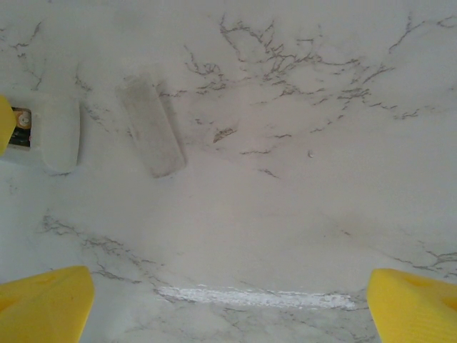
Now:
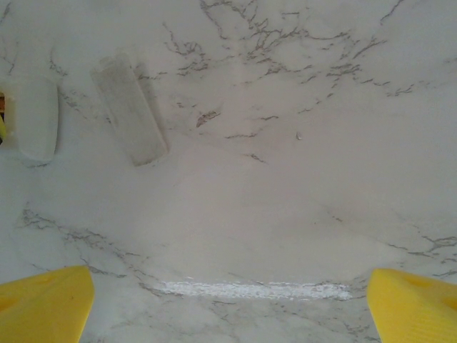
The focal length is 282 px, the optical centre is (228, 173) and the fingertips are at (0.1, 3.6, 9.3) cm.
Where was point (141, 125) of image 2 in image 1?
[161, 139]
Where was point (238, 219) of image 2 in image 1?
[250, 230]
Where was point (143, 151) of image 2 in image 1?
[162, 163]
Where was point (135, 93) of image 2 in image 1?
[156, 109]
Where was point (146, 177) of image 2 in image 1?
[164, 188]
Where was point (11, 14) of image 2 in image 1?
[41, 33]
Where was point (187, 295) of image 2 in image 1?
[200, 302]
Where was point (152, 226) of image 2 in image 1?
[168, 235]
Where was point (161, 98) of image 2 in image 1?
[180, 115]
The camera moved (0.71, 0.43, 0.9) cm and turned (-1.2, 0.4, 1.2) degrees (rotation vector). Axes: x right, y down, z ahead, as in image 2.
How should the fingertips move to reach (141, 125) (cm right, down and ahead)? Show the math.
In image 1: (161, 139)
Lens distortion: small
With the camera's turn undone = (161, 139) rotated by (1.2, -0.4, -1.2) degrees = (158, 134)
Parallax in x = 158 - 141 = 17 px
Pixels from centre = 158 - 228 = -70 px
Depth = (focal length * move right - pixels from centre * move ahead) / parallax = (282 * 0.71 - (-70) * 0.9) / 17 = (200.22 - (-63)) / 17 = 263.22 / 17 = 15.5 cm
Right of the camera = (x - centre x) * depth / focal length = (141 - 228) * 15.5 / 282 = -4.8 cm
Down from the camera = (y - centre y) * depth / focal length = (125 - 173) * 15.5 / 282 = -2.6 cm
Offset = (right, down, depth) - fingertips = (-4.8, -2.6, 15.5) - (0.1, 3.6, 9.3) = (-4.9, -6.2, 6.2) cm
Between the fingers? no
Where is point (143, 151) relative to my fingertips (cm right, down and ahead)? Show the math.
In image 1: (162, 163)
Lens distortion: small
With the camera's turn undone = (162, 163) rotated by (1.2, -0.4, -1.2) degrees = (160, 158)
Parallax in x = 160 - 143 = 17 px
Pixels from centre = 160 - 228 = -68 px
Depth = (focal length * move right - pixels from centre * move ahead) / parallax = (282 * 0.71 - (-68) * 0.9) / 17 = (200.22 - (-61.2)) / 17 = 261.42 / 17 = 15.4 cm
Right of the camera = (x - centre x) * depth / focal length = (143 - 228) * 15.4 / 282 = -4.6 cm
Down from the camera = (y - centre y) * depth / focal length = (151 - 173) * 15.4 / 282 = -1.2 cm
Offset = (right, down, depth) - fingertips = (-4.6, -1.2, 15.4) - (0.1, 3.6, 9.3) = (-4.7, -4.8, 6.1) cm
Between the fingers? no
